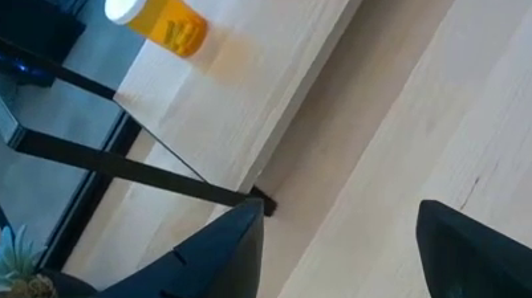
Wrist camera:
**What do the fingertips have to move, sideways, up/down and forward/back, to reach the potted plant at (11, 273)?
(A) right: 24.5 cm, then up: 15.5 cm, then forward: 19.0 cm (B) left: 24.5 cm, then down: 15.5 cm, then forward: 19.0 cm (C) right: 24.5 cm, then down: 15.5 cm, then forward: 19.0 cm (D) left: 24.5 cm, then up: 15.5 cm, then forward: 19.0 cm**
(B) left: 24.5 cm, then down: 15.5 cm, then forward: 19.0 cm

